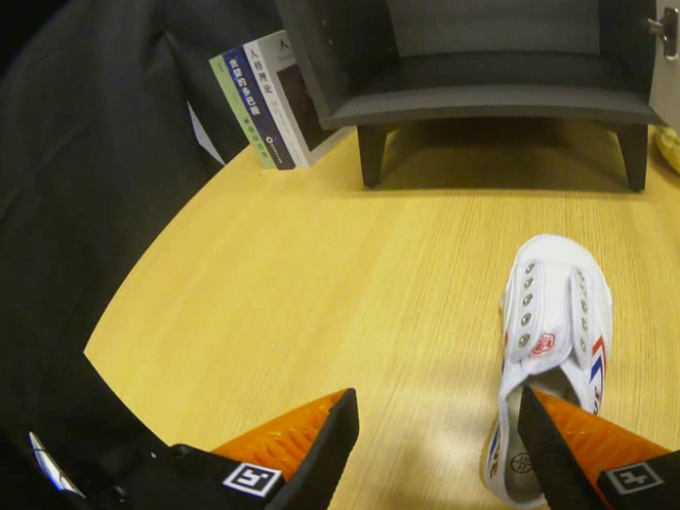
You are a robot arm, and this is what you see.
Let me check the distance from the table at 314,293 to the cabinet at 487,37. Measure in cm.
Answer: 51.2 centimeters
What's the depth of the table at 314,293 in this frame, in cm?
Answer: 34.7 centimeters
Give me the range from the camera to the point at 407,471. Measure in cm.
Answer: 19.2 centimeters
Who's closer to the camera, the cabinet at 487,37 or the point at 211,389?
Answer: The point at 211,389
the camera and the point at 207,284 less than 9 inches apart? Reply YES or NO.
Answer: NO
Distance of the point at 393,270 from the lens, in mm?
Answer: 329 millimeters
